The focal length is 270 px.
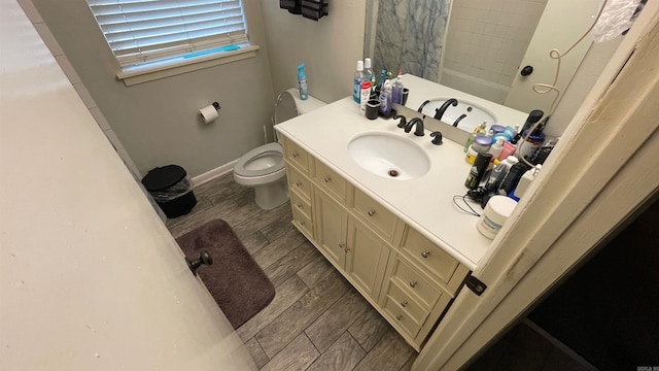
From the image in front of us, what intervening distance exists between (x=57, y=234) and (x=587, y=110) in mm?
608

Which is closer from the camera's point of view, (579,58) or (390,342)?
(579,58)

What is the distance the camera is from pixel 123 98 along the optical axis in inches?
65.2

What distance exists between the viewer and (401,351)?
1315 mm

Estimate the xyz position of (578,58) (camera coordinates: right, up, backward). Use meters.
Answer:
(0.76, 0.39, -0.82)

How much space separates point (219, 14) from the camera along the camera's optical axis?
5.95 ft

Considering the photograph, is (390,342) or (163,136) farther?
(163,136)

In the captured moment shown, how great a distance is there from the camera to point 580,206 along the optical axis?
389 mm

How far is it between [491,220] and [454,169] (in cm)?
35

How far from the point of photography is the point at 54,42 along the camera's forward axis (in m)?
1.36

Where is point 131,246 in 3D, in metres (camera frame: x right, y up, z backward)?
(-0.28, -0.09, -0.38)

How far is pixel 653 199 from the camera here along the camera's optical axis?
0.35 metres

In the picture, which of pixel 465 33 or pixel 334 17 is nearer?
pixel 465 33

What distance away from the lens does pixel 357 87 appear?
1.43 m

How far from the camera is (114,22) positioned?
151 centimetres

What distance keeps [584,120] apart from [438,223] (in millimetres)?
556

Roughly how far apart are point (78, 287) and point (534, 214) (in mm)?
607

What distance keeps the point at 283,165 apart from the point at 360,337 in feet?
3.74

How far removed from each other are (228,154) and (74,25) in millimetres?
1179

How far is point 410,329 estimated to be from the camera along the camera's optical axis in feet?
3.99

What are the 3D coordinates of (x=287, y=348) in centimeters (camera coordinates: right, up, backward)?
(-21, -81, -132)

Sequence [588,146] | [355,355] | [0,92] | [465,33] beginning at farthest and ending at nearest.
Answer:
[355,355], [465,33], [588,146], [0,92]

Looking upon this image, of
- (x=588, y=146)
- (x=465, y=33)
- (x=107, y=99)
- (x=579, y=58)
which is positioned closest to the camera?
(x=588, y=146)
